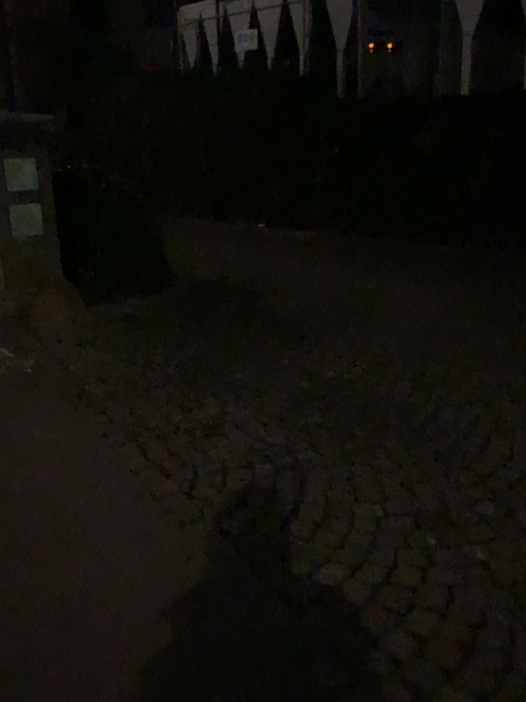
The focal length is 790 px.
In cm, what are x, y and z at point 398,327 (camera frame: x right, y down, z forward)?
(81, -14, 472)

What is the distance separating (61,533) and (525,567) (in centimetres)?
138

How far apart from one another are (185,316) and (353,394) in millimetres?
1503

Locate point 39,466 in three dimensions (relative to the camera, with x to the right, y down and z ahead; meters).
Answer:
(-0.80, 0.41, 2.86)

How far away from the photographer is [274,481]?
2.76 m

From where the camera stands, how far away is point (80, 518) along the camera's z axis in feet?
8.26

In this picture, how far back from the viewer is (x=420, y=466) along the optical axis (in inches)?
113

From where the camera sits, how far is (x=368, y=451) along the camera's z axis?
299 cm

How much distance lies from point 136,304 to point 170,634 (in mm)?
3131

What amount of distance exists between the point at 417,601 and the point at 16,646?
1030mm

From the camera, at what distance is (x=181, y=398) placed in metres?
3.46

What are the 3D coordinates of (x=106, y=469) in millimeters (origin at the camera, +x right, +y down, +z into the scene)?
(-553, 421, 2826)

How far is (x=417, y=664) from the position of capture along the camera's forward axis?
1883mm

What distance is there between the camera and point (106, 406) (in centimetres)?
336

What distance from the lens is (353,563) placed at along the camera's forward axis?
227 centimetres

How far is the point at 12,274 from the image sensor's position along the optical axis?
4.49 meters
